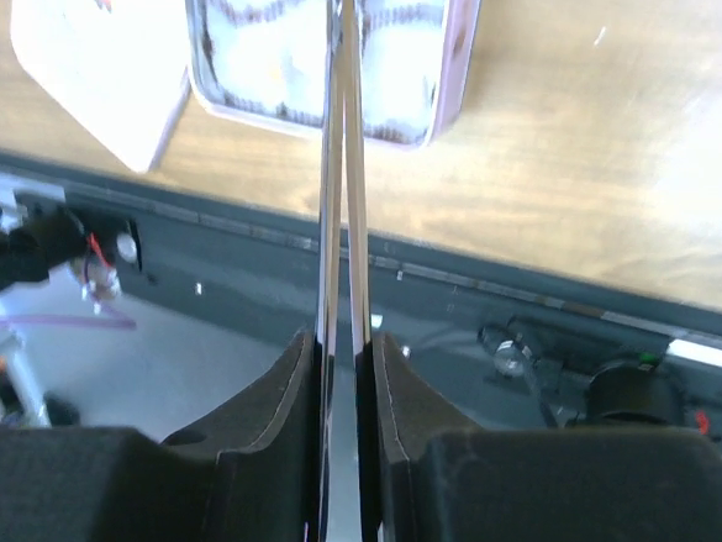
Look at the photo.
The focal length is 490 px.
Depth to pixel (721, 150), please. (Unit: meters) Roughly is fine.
0.27 meters.
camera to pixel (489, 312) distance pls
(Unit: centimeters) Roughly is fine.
39 centimeters.
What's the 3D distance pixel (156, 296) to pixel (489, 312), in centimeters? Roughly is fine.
40 centimeters.
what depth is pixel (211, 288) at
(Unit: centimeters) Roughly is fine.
53 centimeters.
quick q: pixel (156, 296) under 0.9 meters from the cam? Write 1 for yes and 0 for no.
1
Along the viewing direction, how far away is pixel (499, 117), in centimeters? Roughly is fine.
32 centimeters.
